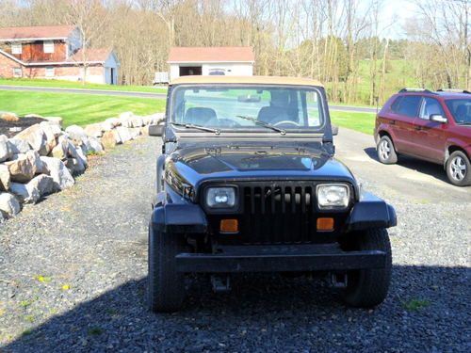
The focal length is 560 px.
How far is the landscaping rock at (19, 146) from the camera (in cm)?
813.3
